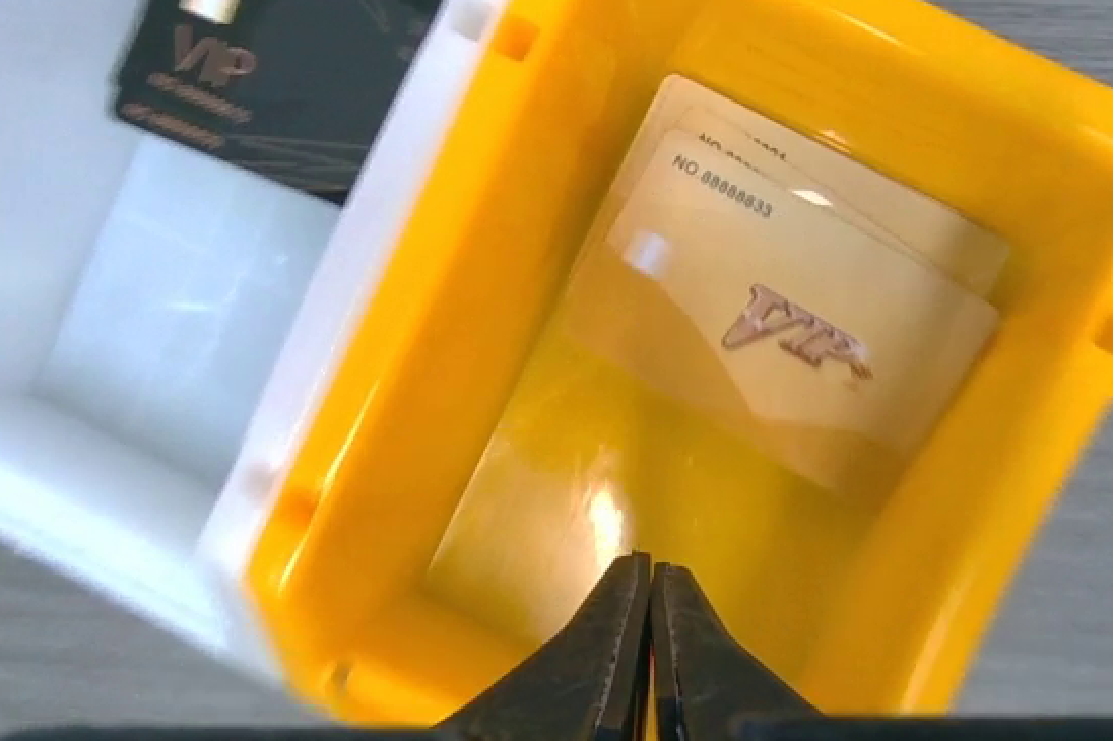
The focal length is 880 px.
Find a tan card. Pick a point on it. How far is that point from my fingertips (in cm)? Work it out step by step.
Where the fingertips would meet: pixel (643, 579), depth ≈ 14.9 cm
Tan card: pixel (748, 303), depth ≈ 20.1 cm
Forward = object depth − fingertip depth = 20.1 − 14.9 = 5.2 cm
Right of the fingertips ≈ 2.3 cm
Down from the fingertips ≈ -5.7 cm
Distance = √(forward² + right² + down²) = √(5.2² + 2.3² + (-5.7)²) = 8.1 cm
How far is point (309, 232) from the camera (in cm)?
22.8
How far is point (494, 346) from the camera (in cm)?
19.6
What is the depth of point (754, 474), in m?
0.23
